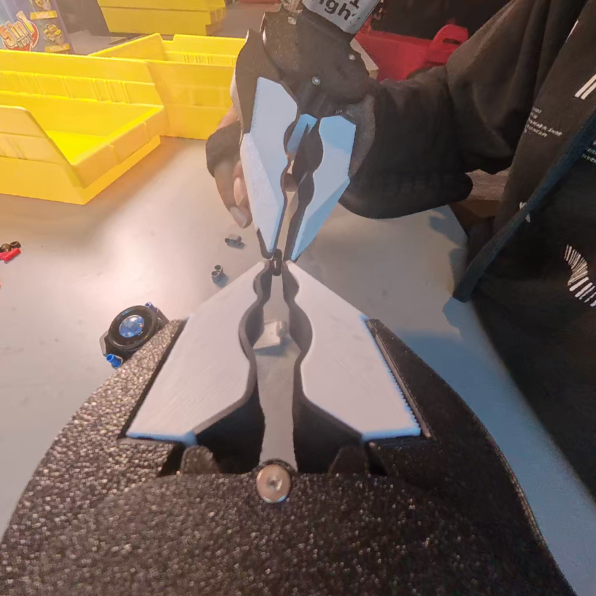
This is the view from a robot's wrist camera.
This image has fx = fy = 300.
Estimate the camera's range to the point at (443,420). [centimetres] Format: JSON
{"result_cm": 6.9}

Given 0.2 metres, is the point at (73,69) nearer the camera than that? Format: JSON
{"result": false}

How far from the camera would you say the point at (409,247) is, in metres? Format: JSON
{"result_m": 0.311}

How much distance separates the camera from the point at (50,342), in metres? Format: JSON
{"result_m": 0.209}

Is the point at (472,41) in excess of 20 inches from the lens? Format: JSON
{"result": false}

